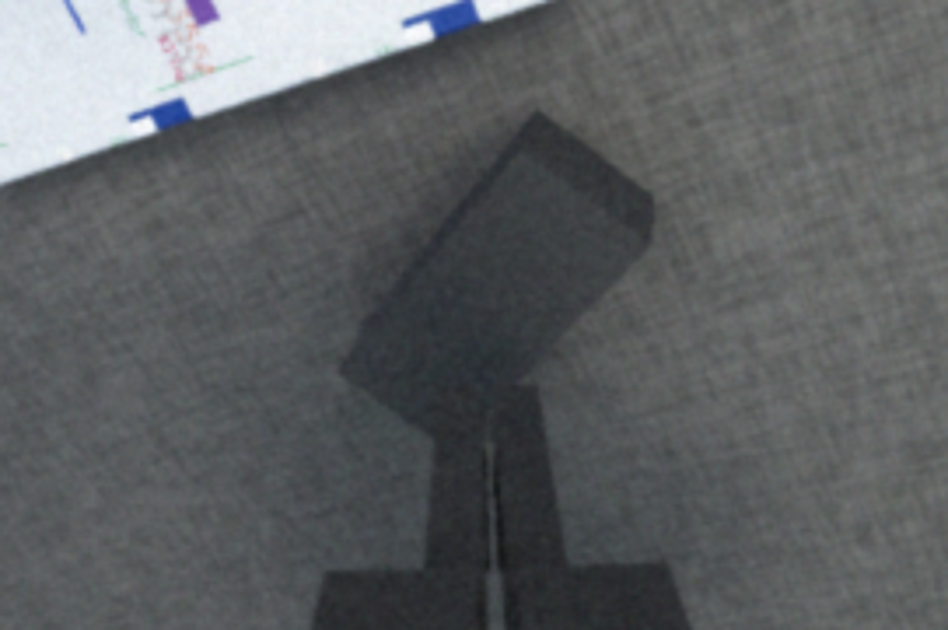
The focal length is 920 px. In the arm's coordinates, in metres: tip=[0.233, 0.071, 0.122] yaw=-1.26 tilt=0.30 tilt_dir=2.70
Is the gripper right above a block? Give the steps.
Block: pixel (501, 274)
Going straight down, the gripper lands at: (530, 282)
Error right in the picture ≈ -0.007 m
Error up in the picture ≈ 0.001 m
Picture right, in the arm's axes = (cos(yaw), sin(yaw)) = (cos(-1.26), sin(-1.26)) = (0.306, -0.952)
Picture up, in the arm's axes = (-sin(yaw), cos(yaw)) = (0.952, 0.306)
Move = error right * picture right + error up * picture up = -0.007 * (0.306, -0.952) + 0.001 * (0.952, 0.306) = (-0.001, 0.007) m
New position = tip + move = (0.233, 0.071) + (-0.001, 0.007) = (0.232, 0.078) m
Distance to move = sqrt((-0.001)^2 + 0.007^2) = 0.007 m
Lined up (within 0.02 m)? 0.007 < 0.02, so yes
